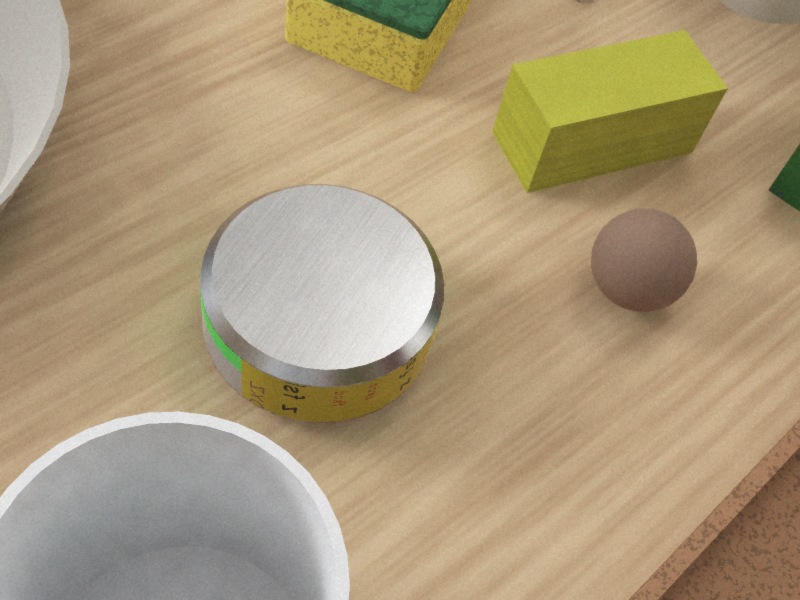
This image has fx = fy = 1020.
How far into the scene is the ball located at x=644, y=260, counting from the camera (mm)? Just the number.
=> 374
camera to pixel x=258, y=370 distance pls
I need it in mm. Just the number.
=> 335
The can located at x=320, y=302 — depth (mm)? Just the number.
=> 346
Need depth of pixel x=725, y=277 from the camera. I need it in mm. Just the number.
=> 420
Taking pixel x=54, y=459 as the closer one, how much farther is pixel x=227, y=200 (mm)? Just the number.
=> 165
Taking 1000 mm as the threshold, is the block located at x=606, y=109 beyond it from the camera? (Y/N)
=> N
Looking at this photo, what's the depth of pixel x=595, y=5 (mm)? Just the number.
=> 503
